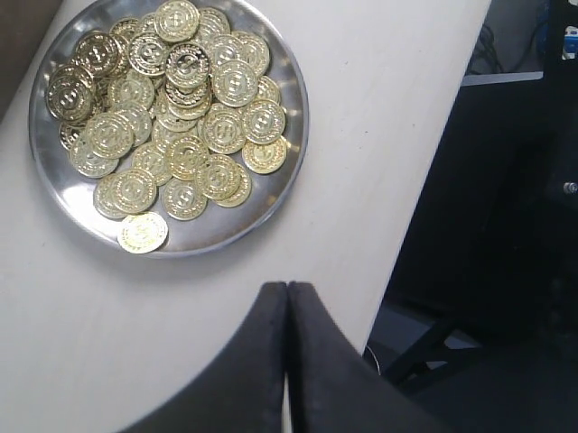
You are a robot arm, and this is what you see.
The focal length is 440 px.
Prompt: From the camera, how far is the plate at pixel 289,81? In centimeters, please. Roughly is fine. Write numbers in words.
Response: Thirty-three centimetres.

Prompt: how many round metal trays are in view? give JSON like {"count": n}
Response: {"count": 1}

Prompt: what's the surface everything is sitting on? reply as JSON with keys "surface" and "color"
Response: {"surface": "table", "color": "white"}

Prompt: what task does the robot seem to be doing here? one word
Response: Picking

Prompt: I want to know how far the spot at pixel 351,19 is from the camera. In centimeters, please. Roughly is fine. Write numbers in words.
Response: Thirty-four centimetres.

Prompt: The spot at pixel 347,310 — depth? In centimeters, please. Roughly is fine. Write numbers in words.
Response: Thirty-three centimetres.

Prompt: Is the spot at pixel 280,299 nearer the camera than the spot at pixel 557,211, or is it the reverse?
Response: The spot at pixel 280,299.

